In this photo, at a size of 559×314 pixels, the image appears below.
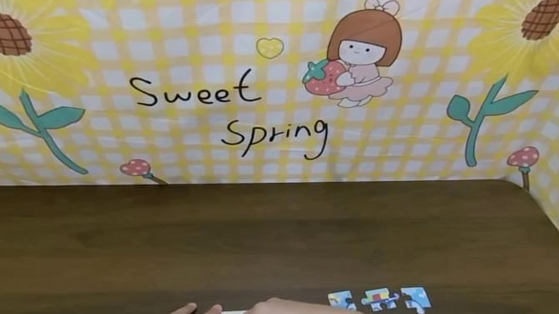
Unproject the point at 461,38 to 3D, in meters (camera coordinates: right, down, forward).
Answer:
(0.224, -0.161, 0.514)

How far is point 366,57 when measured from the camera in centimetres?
52.0

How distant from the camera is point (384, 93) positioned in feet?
1.838

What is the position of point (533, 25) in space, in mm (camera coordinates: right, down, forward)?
(313, -180, 518)

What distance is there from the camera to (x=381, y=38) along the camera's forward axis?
0.503m

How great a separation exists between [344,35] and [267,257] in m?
0.333

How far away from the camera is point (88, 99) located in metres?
0.515

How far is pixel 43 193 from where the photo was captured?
657 mm

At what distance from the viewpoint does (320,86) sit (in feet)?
1.789

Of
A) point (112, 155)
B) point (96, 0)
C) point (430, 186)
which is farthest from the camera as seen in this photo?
point (430, 186)

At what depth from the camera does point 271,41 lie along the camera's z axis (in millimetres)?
484

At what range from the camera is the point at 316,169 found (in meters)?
0.668

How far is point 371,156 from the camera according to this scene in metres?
0.650

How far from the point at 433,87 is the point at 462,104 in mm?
62

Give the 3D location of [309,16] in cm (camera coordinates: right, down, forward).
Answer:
(3.4, -17.5, 46.9)

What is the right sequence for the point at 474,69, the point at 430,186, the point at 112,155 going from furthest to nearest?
the point at 430,186
the point at 112,155
the point at 474,69

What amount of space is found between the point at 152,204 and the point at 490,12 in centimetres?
55.0

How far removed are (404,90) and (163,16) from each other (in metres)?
0.324

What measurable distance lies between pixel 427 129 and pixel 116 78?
0.445m

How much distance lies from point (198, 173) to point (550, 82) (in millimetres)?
542

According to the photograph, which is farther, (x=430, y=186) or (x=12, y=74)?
(x=430, y=186)

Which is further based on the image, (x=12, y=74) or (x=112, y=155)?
(x=112, y=155)

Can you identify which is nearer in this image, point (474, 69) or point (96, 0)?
point (96, 0)
